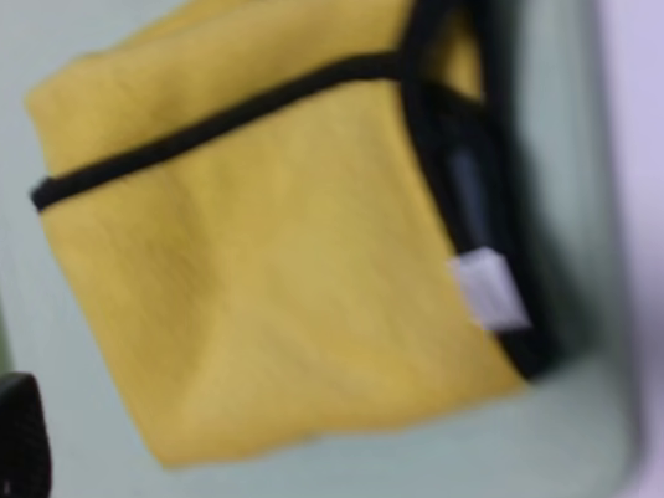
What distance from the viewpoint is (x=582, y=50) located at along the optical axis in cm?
25.7

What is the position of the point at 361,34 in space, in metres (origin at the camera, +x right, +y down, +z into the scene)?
(0.010, -0.070, 0.247)

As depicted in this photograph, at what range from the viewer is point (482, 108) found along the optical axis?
9.90 inches

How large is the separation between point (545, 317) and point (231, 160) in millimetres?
121

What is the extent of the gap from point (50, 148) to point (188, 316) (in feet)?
0.27

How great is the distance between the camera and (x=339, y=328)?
25.5 cm

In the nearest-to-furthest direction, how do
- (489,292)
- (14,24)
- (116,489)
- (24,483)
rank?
(24,483) < (116,489) < (489,292) < (14,24)

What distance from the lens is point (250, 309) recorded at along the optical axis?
10.57 inches

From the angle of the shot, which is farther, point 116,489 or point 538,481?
point 538,481

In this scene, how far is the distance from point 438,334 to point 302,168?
0.07 meters

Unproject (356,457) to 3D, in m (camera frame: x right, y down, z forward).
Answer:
(0.010, 0.083, 0.303)

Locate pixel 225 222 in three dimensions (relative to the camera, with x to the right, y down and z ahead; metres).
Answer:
(-0.038, -0.009, 0.267)

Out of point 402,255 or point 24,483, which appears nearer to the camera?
point 24,483

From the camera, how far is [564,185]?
10.47 inches

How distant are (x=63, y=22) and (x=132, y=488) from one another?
0.653ft

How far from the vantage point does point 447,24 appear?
246 mm

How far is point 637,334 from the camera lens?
0.878ft

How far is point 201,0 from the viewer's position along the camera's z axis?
28.5 cm

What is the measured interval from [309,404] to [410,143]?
0.316ft

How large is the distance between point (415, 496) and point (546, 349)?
0.09 metres

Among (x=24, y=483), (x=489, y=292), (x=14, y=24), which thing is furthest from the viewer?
(x=14, y=24)

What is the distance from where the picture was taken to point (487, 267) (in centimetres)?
23.9

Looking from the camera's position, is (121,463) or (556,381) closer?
(121,463)
